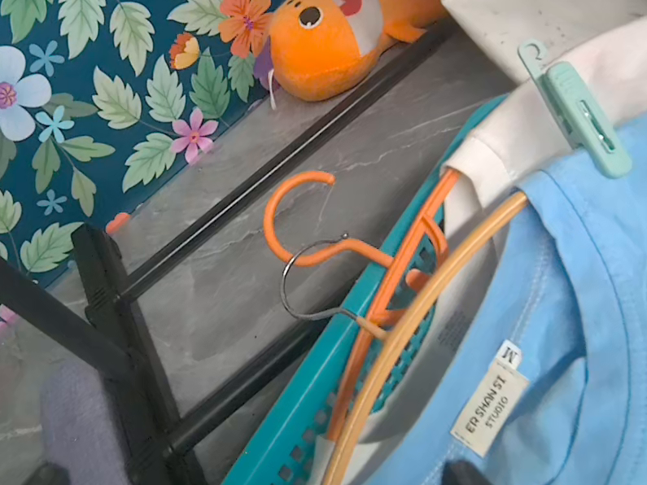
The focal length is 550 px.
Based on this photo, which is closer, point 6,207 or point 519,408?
point 519,408

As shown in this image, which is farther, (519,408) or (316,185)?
(316,185)

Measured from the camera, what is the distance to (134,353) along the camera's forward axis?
44.6cm

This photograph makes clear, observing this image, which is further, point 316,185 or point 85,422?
point 316,185

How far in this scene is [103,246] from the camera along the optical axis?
54.6cm

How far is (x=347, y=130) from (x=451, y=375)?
334mm

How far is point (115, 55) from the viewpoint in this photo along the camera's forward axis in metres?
0.518

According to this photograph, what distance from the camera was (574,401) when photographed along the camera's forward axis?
24.0 centimetres

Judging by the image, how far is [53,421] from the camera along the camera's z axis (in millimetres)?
434

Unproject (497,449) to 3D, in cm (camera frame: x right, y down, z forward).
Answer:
(6.9, 7.7, 24.2)

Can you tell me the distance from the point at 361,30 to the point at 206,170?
0.733 ft

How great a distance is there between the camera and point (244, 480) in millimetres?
256

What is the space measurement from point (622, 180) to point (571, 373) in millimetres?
93

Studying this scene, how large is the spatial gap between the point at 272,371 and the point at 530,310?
0.195 meters

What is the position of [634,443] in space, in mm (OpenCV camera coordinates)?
(111, 66, 221)

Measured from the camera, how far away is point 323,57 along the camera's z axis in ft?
1.664

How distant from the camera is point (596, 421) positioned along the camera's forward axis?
9.09 inches

